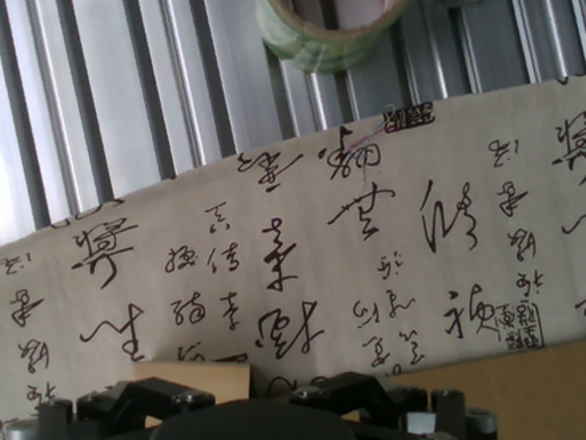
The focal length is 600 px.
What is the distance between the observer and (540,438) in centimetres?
38.2

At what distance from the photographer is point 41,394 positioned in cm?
35.8

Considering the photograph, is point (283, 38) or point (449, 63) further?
point (449, 63)

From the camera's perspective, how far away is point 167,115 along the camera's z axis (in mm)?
371

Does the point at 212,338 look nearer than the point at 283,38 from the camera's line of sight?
No

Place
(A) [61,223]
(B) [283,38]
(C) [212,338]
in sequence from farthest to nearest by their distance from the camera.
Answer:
1. (C) [212,338]
2. (B) [283,38]
3. (A) [61,223]

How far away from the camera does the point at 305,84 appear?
38.1 cm

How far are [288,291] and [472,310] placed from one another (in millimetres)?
116

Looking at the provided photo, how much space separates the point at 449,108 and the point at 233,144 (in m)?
0.14

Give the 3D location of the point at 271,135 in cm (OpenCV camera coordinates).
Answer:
(-1.4, -5.3, 37.8)

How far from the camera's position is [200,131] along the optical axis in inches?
14.69

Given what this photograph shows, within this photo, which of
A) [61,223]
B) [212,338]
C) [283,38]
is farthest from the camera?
[212,338]

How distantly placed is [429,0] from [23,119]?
0.874ft

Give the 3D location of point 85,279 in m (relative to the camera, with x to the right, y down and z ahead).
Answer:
(-0.126, 0.036, 0.360)

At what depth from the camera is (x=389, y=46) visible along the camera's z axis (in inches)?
15.23

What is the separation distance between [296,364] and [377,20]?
8.16 inches

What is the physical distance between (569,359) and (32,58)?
0.38m

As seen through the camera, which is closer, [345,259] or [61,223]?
[61,223]

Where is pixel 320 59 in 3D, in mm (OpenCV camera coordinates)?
(16, -95, 357)

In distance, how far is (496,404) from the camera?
381 millimetres

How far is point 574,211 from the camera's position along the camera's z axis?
394 mm

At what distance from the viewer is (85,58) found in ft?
1.20

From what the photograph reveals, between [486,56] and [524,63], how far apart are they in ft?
0.08
